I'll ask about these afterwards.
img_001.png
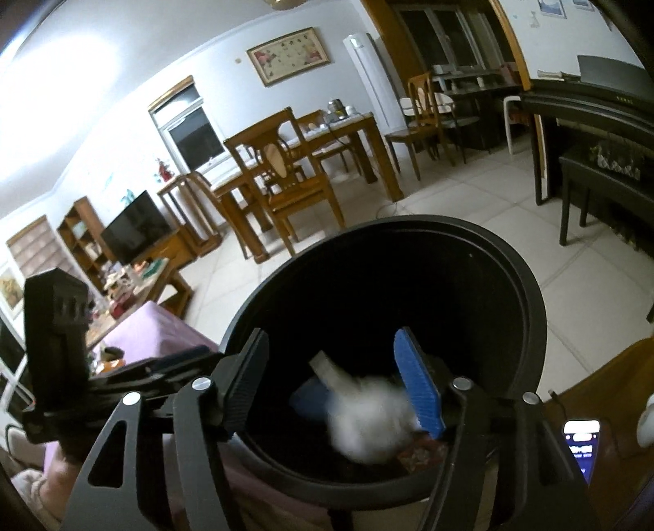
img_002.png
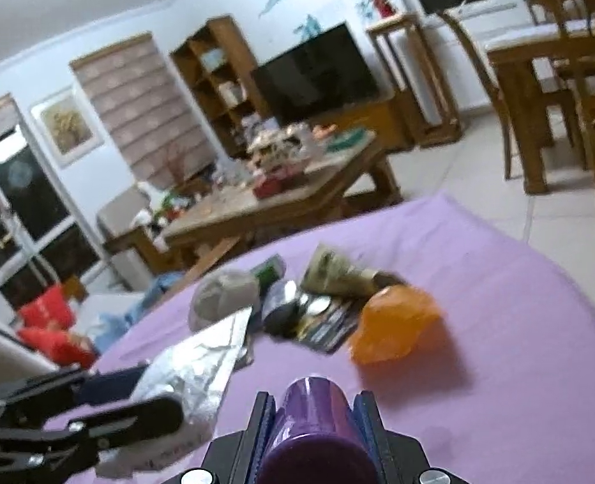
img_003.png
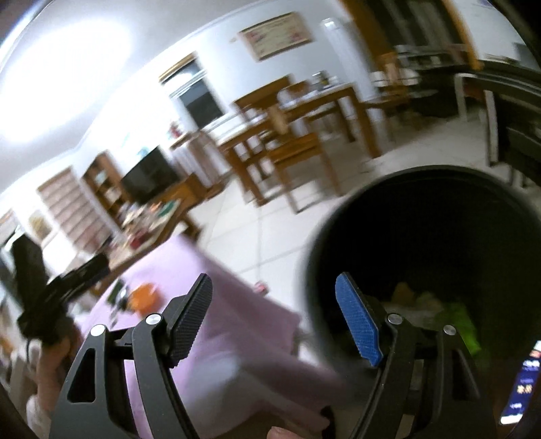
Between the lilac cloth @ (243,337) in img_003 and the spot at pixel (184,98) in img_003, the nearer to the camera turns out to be the lilac cloth @ (243,337) in img_003.
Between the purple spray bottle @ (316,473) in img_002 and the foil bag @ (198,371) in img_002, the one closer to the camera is the purple spray bottle.
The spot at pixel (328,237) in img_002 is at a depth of 1.5 feet.
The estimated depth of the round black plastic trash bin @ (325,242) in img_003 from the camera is 0.8 feet.
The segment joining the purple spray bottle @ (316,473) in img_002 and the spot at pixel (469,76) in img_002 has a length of 11.7 feet.
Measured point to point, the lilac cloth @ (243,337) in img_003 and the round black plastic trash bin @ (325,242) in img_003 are 0.5 feet apart.
